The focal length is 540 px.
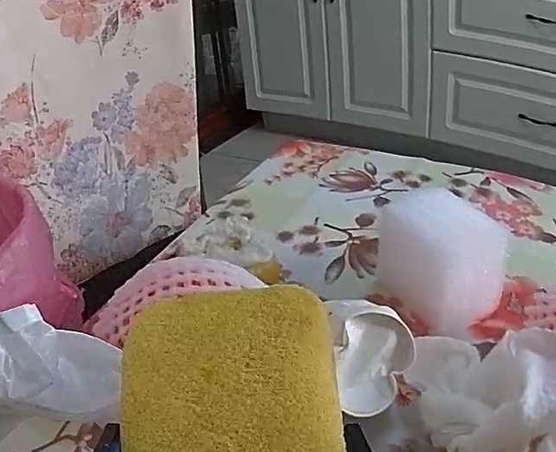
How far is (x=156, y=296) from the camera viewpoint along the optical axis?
0.261 metres

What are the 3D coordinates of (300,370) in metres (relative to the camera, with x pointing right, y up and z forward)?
(0.005, -0.031, 0.113)

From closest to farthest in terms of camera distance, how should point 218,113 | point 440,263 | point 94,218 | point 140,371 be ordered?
point 140,371
point 440,263
point 94,218
point 218,113

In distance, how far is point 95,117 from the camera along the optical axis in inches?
24.41

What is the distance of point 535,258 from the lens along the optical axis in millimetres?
367

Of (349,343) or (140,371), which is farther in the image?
(349,343)

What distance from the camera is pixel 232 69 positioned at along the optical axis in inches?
91.32

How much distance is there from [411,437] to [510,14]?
154.8 centimetres

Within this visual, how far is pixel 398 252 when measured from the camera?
1.043 feet

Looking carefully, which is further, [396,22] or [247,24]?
[247,24]

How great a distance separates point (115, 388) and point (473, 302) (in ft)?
0.758

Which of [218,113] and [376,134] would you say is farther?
[218,113]

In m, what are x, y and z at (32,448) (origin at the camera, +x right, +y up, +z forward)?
(-0.136, -0.121, 0.255)

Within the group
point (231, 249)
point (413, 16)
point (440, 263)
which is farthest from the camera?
point (413, 16)

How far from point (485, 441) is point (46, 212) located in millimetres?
518

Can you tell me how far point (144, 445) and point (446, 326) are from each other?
0.240m

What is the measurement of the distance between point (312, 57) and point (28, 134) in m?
1.507

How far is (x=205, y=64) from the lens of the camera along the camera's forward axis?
2.216 m

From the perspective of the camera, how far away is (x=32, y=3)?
50.5cm

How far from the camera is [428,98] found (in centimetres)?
173.0

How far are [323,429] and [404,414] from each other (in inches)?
6.93

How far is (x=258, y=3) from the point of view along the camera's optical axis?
6.170ft

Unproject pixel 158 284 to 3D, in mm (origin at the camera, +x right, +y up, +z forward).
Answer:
(-61, -30, 268)
